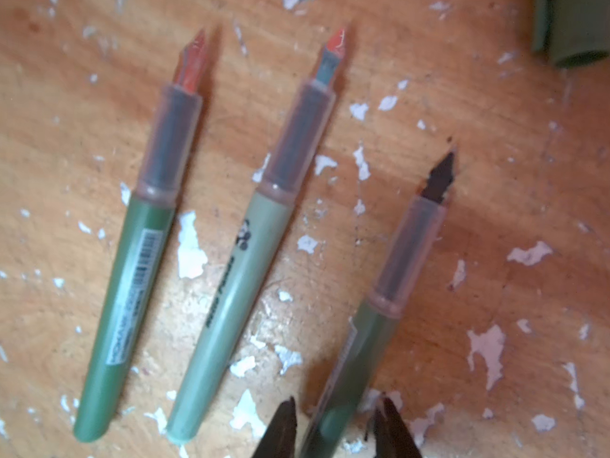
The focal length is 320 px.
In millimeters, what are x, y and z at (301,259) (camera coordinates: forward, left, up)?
(99, 1, -9)

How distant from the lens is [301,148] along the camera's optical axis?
92mm

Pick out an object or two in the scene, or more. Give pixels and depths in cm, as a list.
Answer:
- pens [232,303]: 9.9 cm
- table [605,254]: 8.1 cm

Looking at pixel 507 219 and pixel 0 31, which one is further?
pixel 0 31

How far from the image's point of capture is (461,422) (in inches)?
3.73

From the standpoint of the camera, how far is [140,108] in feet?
0.337

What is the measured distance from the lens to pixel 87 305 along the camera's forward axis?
11.5cm

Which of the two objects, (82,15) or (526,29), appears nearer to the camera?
(526,29)

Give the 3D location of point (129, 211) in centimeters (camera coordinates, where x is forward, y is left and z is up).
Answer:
(9.8, 5.0, 0.5)

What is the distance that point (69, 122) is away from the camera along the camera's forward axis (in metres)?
0.108

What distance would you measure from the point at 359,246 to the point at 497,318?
4.6 centimetres

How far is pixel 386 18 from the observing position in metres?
0.086

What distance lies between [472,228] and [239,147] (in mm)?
72

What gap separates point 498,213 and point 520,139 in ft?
0.065

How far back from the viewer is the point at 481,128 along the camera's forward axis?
0.276ft

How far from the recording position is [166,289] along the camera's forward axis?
10.9cm

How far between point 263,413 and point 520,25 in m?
0.132

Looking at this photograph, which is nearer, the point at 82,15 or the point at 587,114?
the point at 587,114
